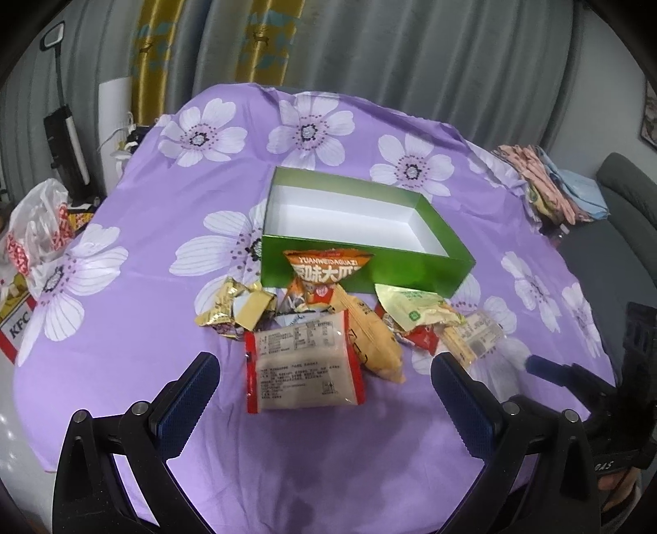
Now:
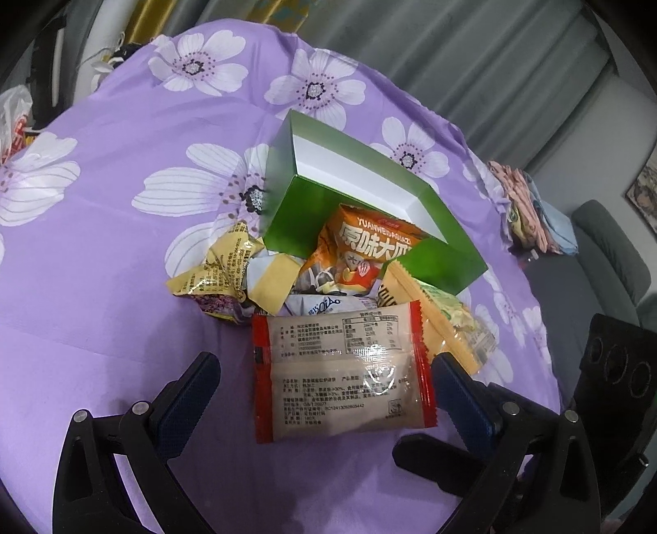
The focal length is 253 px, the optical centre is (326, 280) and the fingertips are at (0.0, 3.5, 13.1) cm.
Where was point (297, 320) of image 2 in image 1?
[269, 332]
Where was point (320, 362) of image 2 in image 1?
[279, 357]
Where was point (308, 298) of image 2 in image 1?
[287, 317]
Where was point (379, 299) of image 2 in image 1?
[329, 311]
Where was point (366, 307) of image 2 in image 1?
[319, 318]
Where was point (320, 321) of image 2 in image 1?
[281, 331]
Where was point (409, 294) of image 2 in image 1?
[344, 305]
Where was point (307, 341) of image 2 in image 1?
[273, 344]
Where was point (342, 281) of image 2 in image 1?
[308, 302]
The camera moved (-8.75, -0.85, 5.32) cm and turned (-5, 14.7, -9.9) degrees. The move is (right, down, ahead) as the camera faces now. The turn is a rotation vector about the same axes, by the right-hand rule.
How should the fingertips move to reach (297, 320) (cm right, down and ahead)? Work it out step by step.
Same point in image 1: (269, 332)
Lens distortion: small
Corrected for the turn = (269, 332) rotated by (5, -14.7, 9.9) degrees = (189, 296)
Disparity in x = 189 − 297 = -108 px
Pixels from centre = 189 − 326 = -137 px
Depth = (focal length × move right − pixels from centre × move ahead) ÷ disparity = (253 × (-8.75) − (-137) × 5.32) ÷ (-108) = (-2213.75 − (-728.84)) ÷ (-108) = -1484.91 ÷ (-108) = 13.7 cm
Right of the camera = (x − centre x) × depth ÷ focal length = (297 − 326) × 13.7 ÷ 253 = -1.6 cm
Down from the camera = (y − centre y) × depth ÷ focal length = (320 − 280) × 13.7 ÷ 253 = 2.2 cm
Offset = (right, down, depth) − fingertips = (-1.6, 2.2, 13.7) − (0.0, 3.5, 13.1) = (-1.6, -1.3, 0.6) cm
If I closed now, would that point be between the fingertips? maybe
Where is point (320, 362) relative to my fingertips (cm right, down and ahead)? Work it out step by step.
Same point in image 1: (279, 357)
Lens distortion: small
Corrected for the turn = (279, 357) rotated by (5, -14.7, 9.9) degrees = (197, 324)
Disparity in x = 197 − 320 = -123 px
Pixels from centre = 197 − 326 = -129 px
Depth = (focal length × move right − pixels from centre × move ahead) ÷ disparity = (253 × (-8.75) − (-129) × 5.32) ÷ (-123) = (-2213.75 − (-686.28)) ÷ (-123) = -1527.47 ÷ (-123) = 12.4 cm
Right of the camera = (x − centre x) × depth ÷ focal length = (320 − 326) × 12.4 ÷ 253 = -0.3 cm
Down from the camera = (y − centre y) × depth ÷ focal length = (362 − 280) × 12.4 ÷ 253 = 4.0 cm
Offset = (right, down, depth) − fingertips = (-0.3, 4.0, 12.4) − (0.0, 3.5, 13.1) = (-0.3, 0.5, -0.7) cm
If I closed now, would that point be between the fingertips? yes
